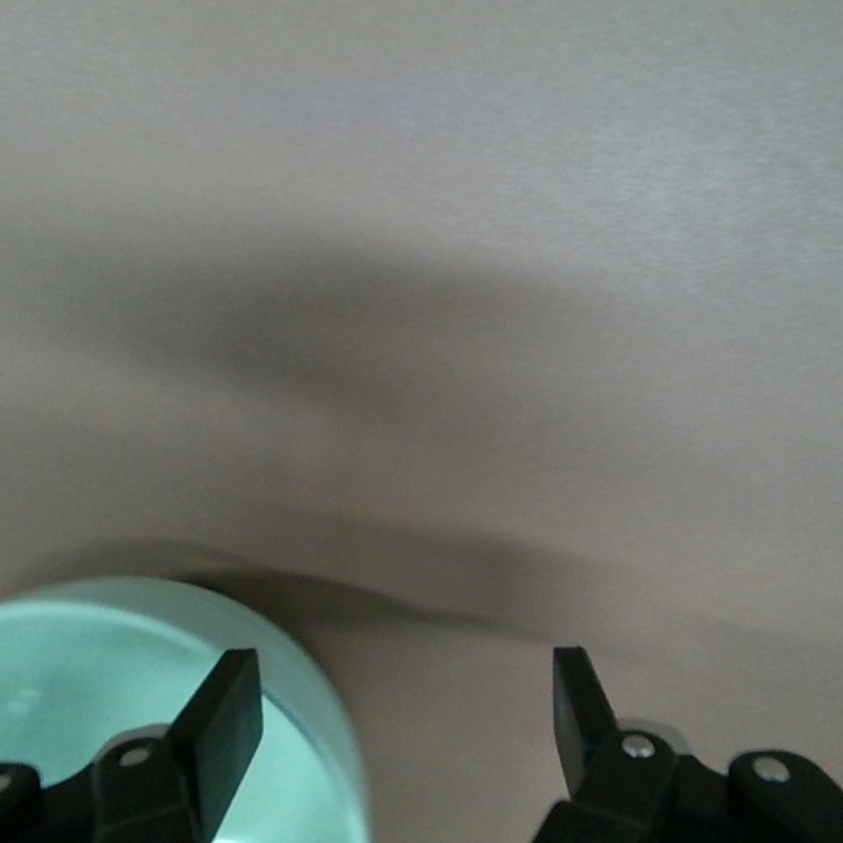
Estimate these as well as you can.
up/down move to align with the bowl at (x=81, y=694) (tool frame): 2.5 cm down.
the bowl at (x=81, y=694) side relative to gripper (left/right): Left.
